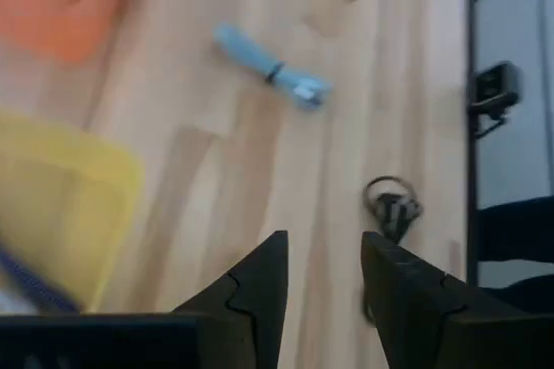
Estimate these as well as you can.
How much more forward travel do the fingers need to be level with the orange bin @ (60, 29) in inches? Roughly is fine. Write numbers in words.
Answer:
seven inches
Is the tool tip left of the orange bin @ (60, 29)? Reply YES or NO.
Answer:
NO
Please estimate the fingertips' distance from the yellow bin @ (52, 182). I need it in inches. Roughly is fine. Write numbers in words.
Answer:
eight inches
